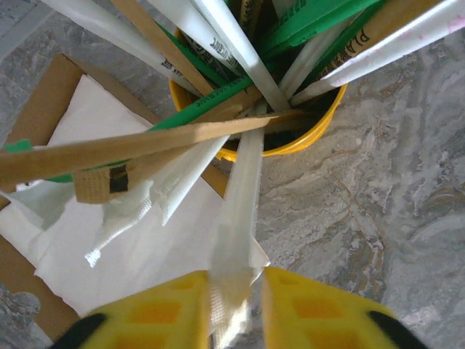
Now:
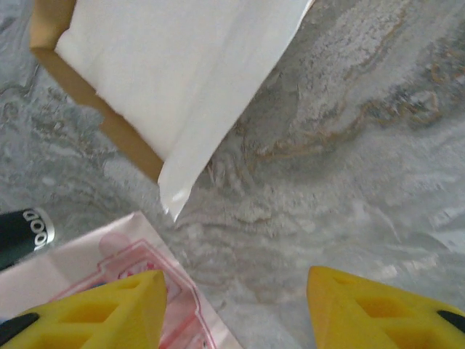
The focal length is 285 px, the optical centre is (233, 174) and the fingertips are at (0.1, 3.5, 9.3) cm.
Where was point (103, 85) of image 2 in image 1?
[42, 266]
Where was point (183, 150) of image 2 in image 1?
out of view
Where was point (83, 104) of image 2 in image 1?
[18, 292]
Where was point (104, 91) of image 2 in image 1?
[43, 272]
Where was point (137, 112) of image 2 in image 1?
[77, 296]
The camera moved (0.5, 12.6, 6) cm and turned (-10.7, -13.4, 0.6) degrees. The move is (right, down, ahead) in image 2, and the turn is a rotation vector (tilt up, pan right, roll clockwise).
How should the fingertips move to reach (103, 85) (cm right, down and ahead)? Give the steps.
Same point in image 1: (42, 266)
Lens distortion: small
With the camera's turn undone = (42, 266) rotated by (10.7, 13.4, -0.6) degrees = (133, 204)
Parallax in y = 204 − 85 = 119 px
Pixels from centre = 204 − 174 = 30 px
Depth = (focal length × move down − pixels from centre × move ahead) / parallax = (285 × 12.6 − 30 × 6) / 119 = (3591 − 180) / 119 = 3411 / 119 = 28.7 cm
Right of the camera ≈ -13.2 cm
Down from the camera ≈ -9.1 cm
From the fingertips = (right, down, depth) − fingertips = (-13.2, -9.1, 28.7) − (0.1, 3.5, 9.3) = (-13.3, -12.6, 19.4) cm
Between the fingers? no
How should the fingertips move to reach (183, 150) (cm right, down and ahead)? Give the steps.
Same point in image 1: out of view, so can't triangulate
Depth by eye ≈ 20.5 cm
Right of the camera = (x − centre x) × depth / focal length = (183 − 233) × 20.5 / 285 = -3.6 cm
Down from the camera = (y − centre y) × depth / focal length = (150 − 174) × 20.5 / 285 = -1.7 cm
From the fingertips = (right, down, depth) − fingertips = (-3.6, -1.7, 20.5) − (0.1, 3.5, 9.3) = (-3.7, -5.2, 11.2) cm
Between the fingers? no
